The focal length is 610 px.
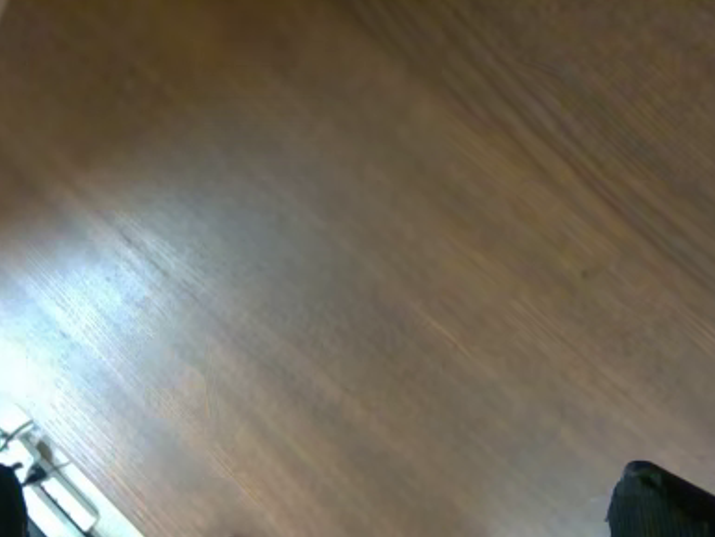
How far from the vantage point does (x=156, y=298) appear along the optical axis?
0.408 meters

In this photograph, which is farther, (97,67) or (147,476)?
(147,476)

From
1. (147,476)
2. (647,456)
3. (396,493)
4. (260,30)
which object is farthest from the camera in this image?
(147,476)

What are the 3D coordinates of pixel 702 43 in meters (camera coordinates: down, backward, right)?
(-0.105, -0.289, 0.161)

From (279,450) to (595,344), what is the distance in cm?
20.9

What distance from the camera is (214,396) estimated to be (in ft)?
1.337

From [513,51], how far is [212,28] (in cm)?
17.7

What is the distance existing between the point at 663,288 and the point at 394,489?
0.195 m

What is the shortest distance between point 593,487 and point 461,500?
7.5 cm

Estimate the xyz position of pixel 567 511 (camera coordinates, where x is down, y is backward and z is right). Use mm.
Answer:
(139, -346, 119)

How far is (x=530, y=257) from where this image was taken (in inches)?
12.95

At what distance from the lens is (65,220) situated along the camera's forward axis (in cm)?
42.0

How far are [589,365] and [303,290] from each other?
168mm

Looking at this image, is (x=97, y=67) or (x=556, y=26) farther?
(x=97, y=67)

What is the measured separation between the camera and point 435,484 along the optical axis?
36.8 cm

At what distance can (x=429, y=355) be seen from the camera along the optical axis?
1.166 feet

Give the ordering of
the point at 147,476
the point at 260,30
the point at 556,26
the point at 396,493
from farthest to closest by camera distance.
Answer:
the point at 147,476 → the point at 396,493 → the point at 260,30 → the point at 556,26

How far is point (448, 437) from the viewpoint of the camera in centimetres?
36.0

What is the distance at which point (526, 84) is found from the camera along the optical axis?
31.5 cm

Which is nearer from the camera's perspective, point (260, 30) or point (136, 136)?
point (260, 30)

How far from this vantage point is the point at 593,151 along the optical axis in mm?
311

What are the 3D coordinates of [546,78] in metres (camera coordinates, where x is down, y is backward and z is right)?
(-0.096, -0.312, 0.096)

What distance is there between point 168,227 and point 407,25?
7.75 inches
